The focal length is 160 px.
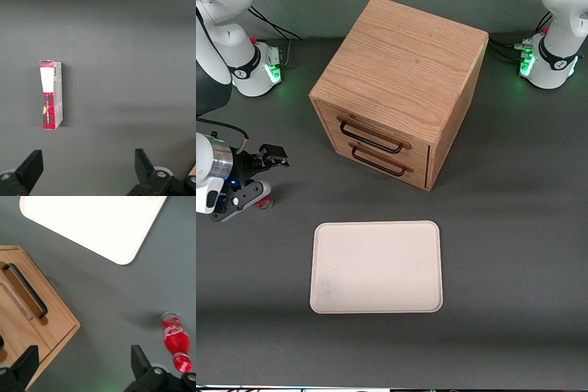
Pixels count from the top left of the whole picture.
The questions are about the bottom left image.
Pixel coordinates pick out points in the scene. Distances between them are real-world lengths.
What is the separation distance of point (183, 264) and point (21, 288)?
16.98 inches

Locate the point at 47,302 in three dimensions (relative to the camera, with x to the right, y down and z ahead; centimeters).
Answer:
(-15.3, 2.6, 47.7)

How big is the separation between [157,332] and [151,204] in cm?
35.4

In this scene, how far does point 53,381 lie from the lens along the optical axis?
2.254 ft

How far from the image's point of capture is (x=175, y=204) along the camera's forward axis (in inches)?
14.69

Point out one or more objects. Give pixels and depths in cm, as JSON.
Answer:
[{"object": "small red bottle", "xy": [174, 337], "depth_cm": 34.4}]

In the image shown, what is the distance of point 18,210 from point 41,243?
0.128m

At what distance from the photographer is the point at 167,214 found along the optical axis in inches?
15.09

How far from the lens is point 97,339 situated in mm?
552

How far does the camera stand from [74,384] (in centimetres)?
65.6

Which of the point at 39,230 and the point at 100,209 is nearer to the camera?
the point at 100,209

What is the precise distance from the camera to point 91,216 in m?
0.432

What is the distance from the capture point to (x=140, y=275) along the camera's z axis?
0.445 metres

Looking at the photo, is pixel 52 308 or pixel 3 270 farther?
pixel 52 308

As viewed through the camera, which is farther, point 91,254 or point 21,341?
point 91,254

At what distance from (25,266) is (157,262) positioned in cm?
39.3

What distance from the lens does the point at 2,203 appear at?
49.8 centimetres

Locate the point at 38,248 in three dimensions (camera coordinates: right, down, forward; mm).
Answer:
(-196, -149, 512)
